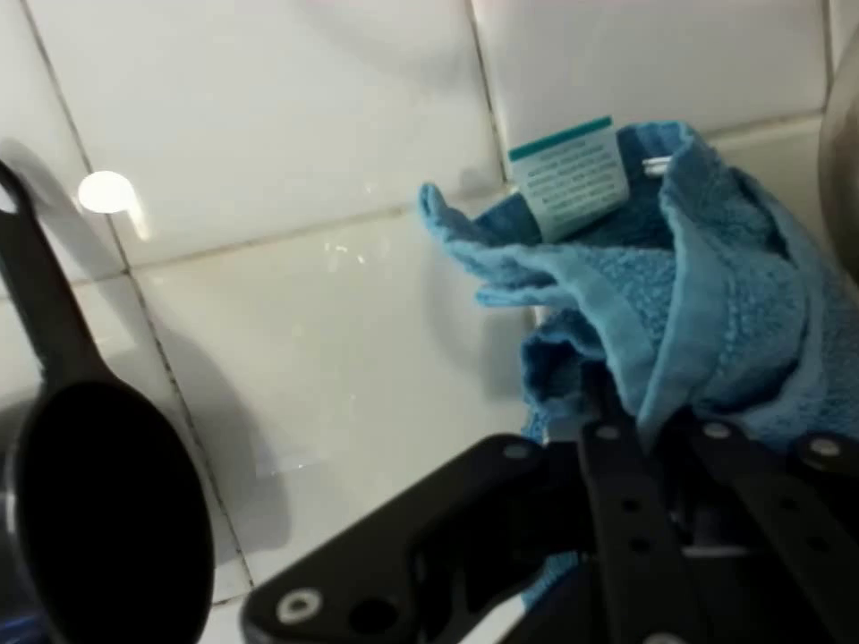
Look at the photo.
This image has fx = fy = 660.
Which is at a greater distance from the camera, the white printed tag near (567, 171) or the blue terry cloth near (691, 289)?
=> the white printed tag
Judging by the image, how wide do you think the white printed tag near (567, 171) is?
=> 2.8 cm
